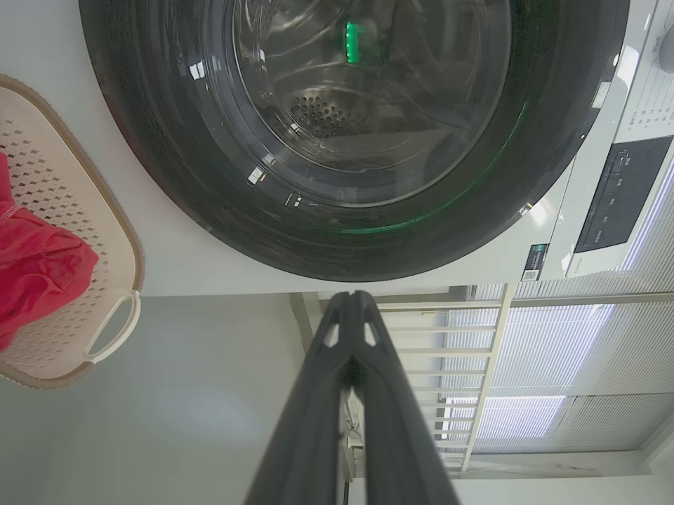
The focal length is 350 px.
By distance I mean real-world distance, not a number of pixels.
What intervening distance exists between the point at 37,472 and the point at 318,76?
1.980ft

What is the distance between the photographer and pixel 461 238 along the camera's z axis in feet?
1.289

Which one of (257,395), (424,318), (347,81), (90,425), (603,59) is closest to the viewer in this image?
(603,59)

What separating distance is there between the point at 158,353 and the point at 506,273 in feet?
2.134

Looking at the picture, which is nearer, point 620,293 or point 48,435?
point 48,435

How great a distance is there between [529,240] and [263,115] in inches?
14.25

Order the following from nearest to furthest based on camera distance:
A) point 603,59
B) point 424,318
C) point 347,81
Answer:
point 603,59 → point 347,81 → point 424,318

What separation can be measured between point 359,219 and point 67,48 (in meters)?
0.350

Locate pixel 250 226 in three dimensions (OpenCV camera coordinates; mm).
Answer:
(-100, -30, 401)

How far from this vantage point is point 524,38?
0.293 m

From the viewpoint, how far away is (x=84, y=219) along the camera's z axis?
1.431 feet

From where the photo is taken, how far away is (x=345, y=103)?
0.386 m

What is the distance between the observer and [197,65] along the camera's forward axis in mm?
341

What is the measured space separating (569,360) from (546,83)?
2098mm

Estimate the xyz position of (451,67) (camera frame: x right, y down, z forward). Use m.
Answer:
(0.116, -0.187, 0.335)

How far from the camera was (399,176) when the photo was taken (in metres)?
0.399

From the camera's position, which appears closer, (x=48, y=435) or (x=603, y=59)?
(x=603, y=59)

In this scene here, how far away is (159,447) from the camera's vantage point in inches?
26.53

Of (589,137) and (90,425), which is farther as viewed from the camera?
(90,425)

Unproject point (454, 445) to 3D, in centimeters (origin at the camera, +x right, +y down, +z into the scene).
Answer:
(78.7, 129.4, 226.9)

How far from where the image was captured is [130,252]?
466 mm

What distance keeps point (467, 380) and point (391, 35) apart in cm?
197.8

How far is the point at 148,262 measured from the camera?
506 millimetres
